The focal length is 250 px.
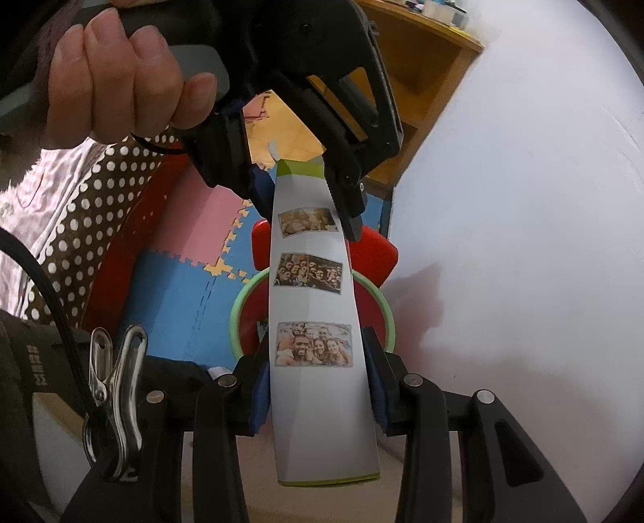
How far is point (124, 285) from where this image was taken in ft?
2.429

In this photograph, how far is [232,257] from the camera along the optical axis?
928mm

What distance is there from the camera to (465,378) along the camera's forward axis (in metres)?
0.297

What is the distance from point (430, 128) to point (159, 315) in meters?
1.187

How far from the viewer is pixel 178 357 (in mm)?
770

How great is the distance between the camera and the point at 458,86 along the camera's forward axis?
0.490m

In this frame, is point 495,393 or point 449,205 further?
point 449,205

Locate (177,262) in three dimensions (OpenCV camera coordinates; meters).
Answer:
(-0.585, -0.027, 0.882)

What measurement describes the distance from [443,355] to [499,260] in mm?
187

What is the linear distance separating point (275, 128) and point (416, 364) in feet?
4.298

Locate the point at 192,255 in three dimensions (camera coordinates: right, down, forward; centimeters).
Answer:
(-52.3, -5.6, 90.2)

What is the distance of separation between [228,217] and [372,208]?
0.632 m

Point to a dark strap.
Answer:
[40, 368]

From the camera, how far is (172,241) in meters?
0.906

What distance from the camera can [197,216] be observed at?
0.961 meters

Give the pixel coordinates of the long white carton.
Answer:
(317, 322)

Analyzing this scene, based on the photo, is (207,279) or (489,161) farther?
(207,279)

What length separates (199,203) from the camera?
0.980 m

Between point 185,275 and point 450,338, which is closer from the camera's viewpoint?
point 450,338
